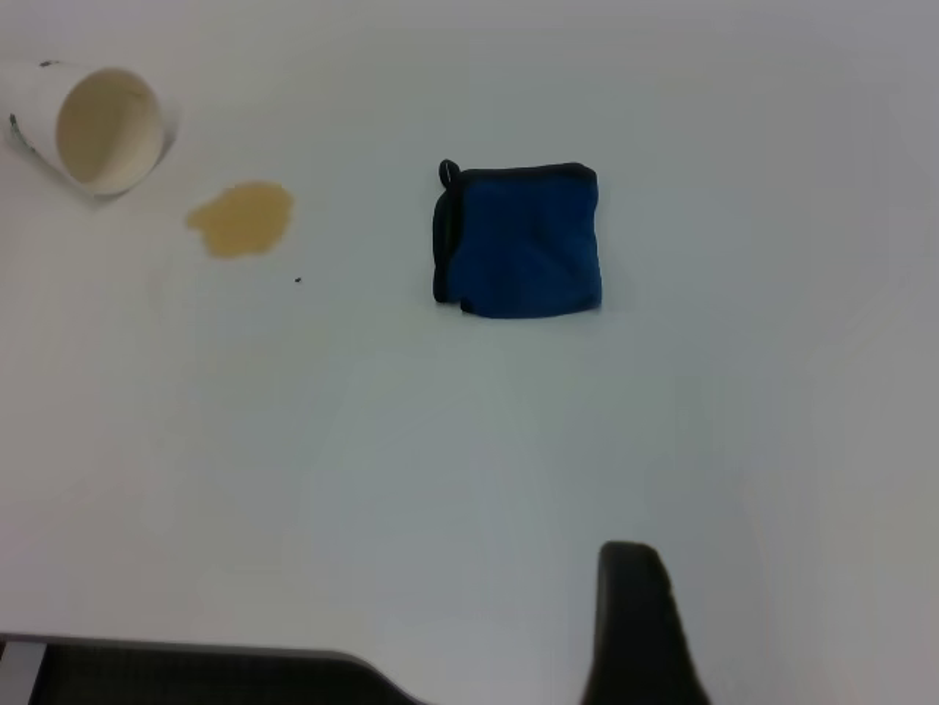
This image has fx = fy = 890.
Turn this picture through a full turn: is the tea stain then on the left or right of it?
left
If a detector's box for the blue rag landed squarely on the tea stain, is the box displaced to the right or left of where it belongs?
left
